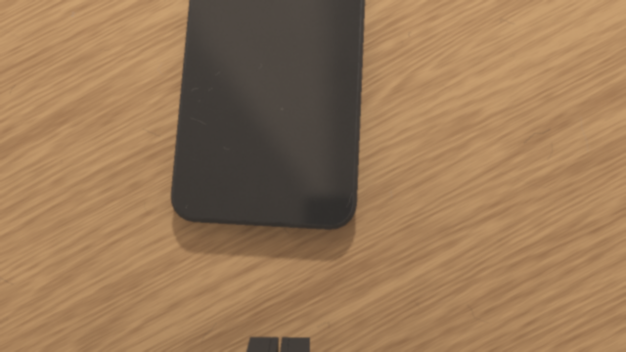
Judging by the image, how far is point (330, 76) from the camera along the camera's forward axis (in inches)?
5.91

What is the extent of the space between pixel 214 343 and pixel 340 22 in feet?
0.465

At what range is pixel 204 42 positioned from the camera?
15.4cm

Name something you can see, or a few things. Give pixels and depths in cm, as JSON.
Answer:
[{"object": "phone", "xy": [270, 113], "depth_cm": 15.0}]

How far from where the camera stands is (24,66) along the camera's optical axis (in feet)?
0.544

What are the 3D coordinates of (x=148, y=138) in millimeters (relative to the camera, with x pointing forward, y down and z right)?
(159, -16, -72)

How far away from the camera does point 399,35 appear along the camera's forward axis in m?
0.159

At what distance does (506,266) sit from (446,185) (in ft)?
0.130

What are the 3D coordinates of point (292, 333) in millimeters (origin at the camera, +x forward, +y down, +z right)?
(148, 64, -8)

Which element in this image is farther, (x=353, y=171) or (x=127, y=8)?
(x=127, y=8)

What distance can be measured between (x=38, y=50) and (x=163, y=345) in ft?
0.468

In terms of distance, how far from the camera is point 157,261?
15.3 centimetres

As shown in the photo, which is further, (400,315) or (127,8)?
(127,8)

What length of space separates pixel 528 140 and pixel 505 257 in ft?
0.162

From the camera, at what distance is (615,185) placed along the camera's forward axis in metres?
0.148

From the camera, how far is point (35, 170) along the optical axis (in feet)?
0.525

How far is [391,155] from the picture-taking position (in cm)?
15.4
